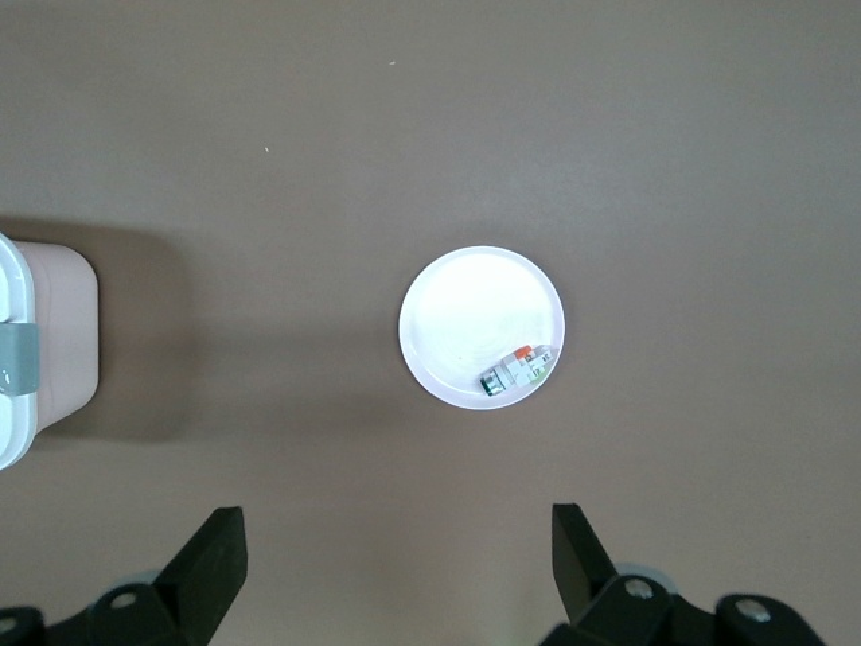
Follow the gripper's pointing line: does it get within 0.032 metres of the white plate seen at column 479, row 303? nope
How much reach is still needed along the approach axis to get level with the white plate in meters? Tell me briefly. Still 0.433 metres.
